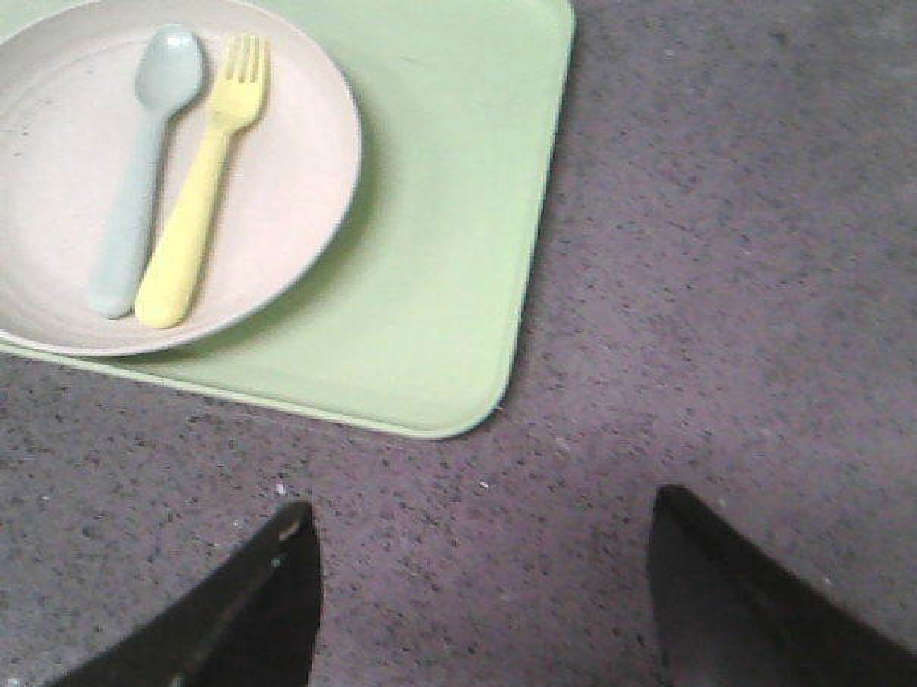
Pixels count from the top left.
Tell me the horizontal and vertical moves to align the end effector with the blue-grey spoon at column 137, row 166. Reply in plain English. Relative to where the gripper currently aims, the blue-grey spoon at column 137, row 166 lies 16.5 centimetres left and 2.6 centimetres up.
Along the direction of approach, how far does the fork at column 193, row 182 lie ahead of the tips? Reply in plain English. Depth-wise, along the approach, the fork at column 193, row 182 lies in front of the fingers by 25.4 centimetres.
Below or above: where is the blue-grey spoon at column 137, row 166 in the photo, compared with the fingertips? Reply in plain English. The blue-grey spoon at column 137, row 166 appears above the fingertips in the photo.
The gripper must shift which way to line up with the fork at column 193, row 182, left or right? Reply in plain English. Horizontally, the fork at column 193, row 182 is offset from the gripper to the left.
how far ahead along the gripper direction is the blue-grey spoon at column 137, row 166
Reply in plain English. Measured along the approach axis, the fingertips are short of the blue-grey spoon at column 137, row 166 by 25.8 centimetres.
